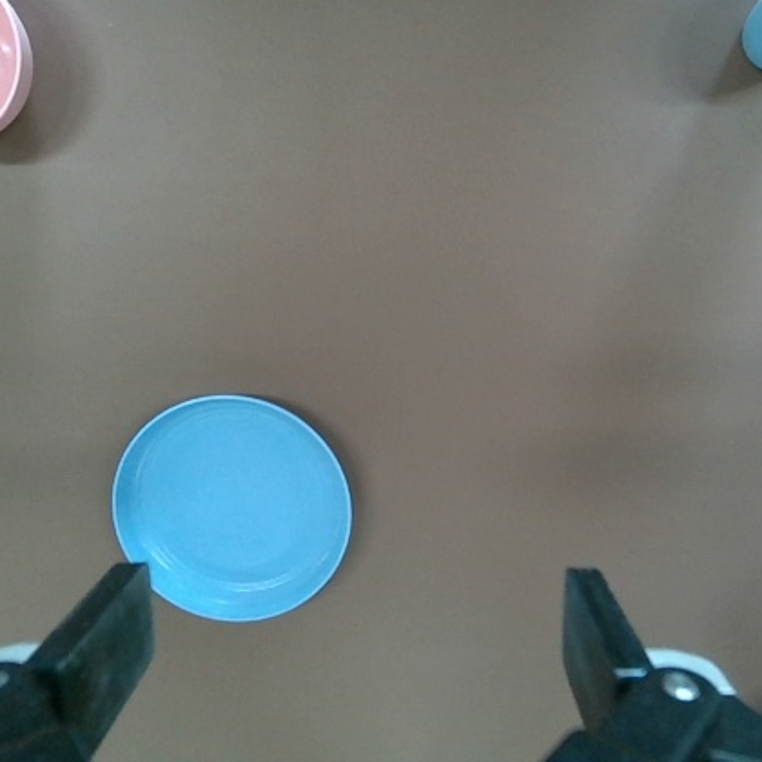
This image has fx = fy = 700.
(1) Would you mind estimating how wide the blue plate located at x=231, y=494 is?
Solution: Roughly 7.9 inches.
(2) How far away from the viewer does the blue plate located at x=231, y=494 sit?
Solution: Roughly 23.5 inches.
